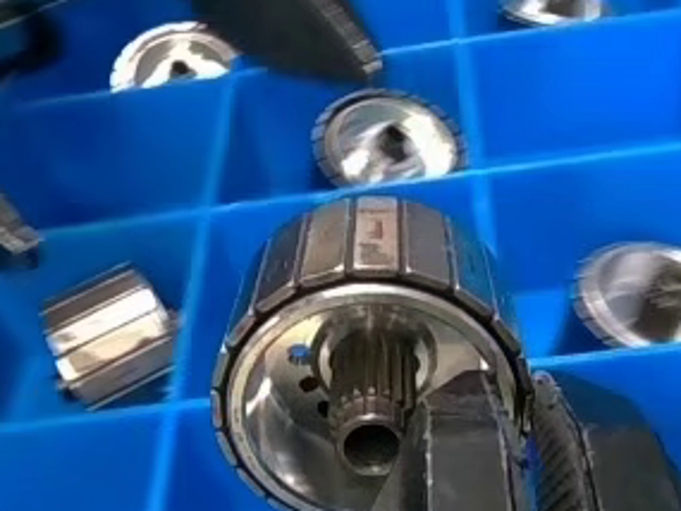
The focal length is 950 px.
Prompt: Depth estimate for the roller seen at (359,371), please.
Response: Roughly 10 centimeters

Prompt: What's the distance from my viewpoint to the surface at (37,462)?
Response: Roughly 16 centimeters

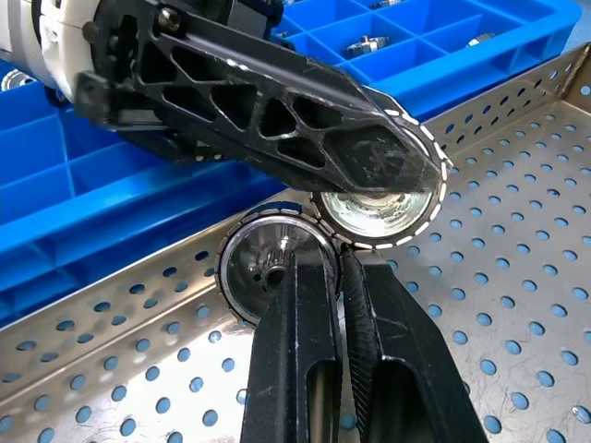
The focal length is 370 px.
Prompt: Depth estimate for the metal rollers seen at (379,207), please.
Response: Roughly 10 centimeters

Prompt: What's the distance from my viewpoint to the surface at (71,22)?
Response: Roughly 9 centimeters

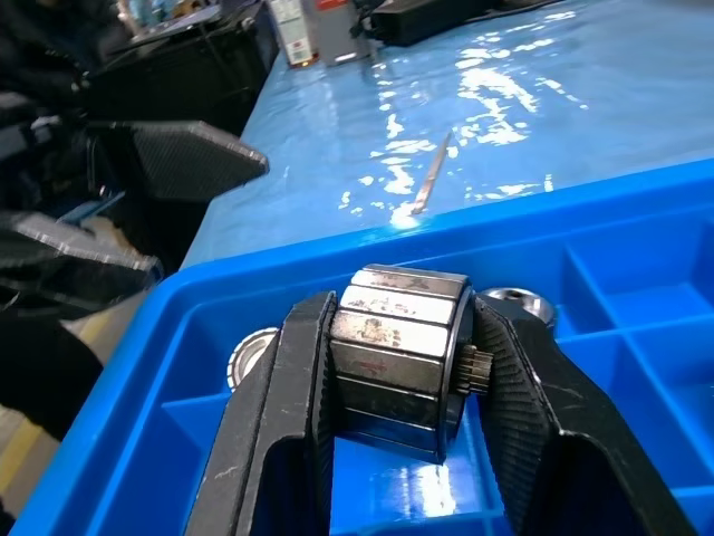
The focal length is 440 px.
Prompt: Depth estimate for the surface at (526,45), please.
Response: Roughly 53 centimeters

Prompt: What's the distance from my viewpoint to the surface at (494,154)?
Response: Roughly 34 centimeters

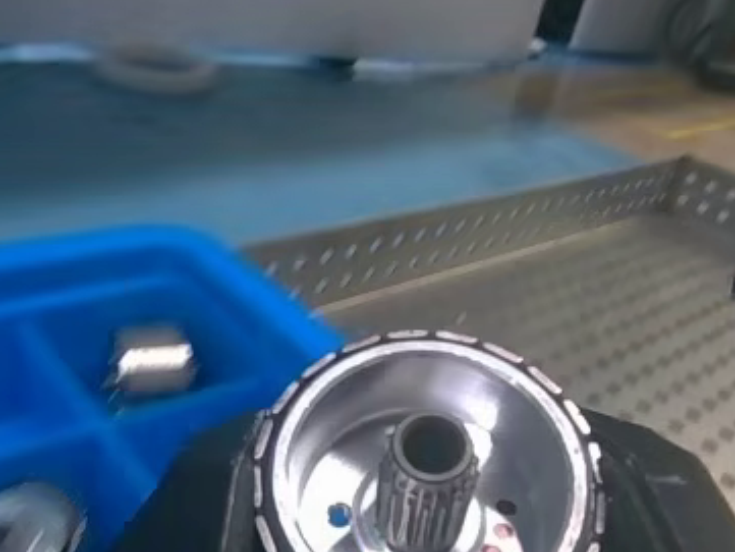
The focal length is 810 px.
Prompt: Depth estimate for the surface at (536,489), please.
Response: Roughly 8 centimeters

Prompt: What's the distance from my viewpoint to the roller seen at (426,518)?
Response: Roughly 8 centimeters

